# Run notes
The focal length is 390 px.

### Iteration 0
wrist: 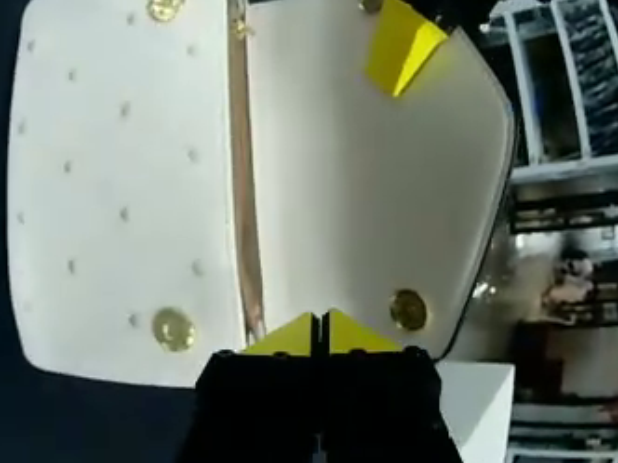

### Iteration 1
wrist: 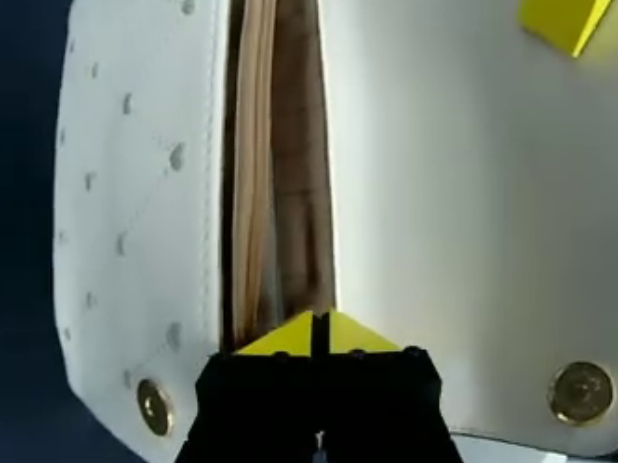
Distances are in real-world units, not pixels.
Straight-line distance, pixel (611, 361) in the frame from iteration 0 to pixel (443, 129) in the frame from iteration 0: 3.51 m.
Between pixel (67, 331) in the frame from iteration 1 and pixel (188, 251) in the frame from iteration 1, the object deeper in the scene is pixel (67, 331) in the frame from iteration 1.
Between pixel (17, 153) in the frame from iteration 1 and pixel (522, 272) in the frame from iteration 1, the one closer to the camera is pixel (522, 272) in the frame from iteration 1.
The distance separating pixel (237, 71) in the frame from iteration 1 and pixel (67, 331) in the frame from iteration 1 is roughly 0.15 m.
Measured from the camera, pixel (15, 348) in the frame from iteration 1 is 0.16 m away.
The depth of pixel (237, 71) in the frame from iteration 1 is 0.10 m.
